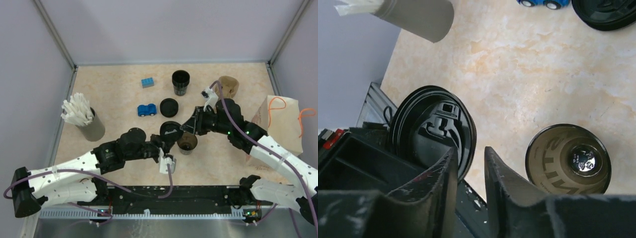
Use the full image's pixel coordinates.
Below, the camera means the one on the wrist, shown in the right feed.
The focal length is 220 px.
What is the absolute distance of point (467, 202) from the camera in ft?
1.388

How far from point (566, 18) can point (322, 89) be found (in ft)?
2.264

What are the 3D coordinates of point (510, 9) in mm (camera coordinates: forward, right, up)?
(403, 63, 206)

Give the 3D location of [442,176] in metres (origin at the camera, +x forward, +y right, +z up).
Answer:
(0.098, -0.016, -0.026)

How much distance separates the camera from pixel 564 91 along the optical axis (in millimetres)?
326

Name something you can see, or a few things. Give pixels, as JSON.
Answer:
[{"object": "held lid", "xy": [433, 129]}]

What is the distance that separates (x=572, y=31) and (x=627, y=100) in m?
0.130

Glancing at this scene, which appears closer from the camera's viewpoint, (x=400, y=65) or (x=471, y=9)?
(x=471, y=9)

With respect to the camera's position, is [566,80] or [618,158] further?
[566,80]

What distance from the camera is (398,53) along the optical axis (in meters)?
0.649

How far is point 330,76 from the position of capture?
2.116 feet

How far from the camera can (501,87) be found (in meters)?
0.400

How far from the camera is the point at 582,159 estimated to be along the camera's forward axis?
11.60 inches

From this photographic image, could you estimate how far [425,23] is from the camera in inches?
18.44

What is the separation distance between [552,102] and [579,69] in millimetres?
62

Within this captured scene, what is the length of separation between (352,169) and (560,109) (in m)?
0.282

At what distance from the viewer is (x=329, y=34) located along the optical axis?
23.22 inches

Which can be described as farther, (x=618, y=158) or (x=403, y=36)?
(x=403, y=36)
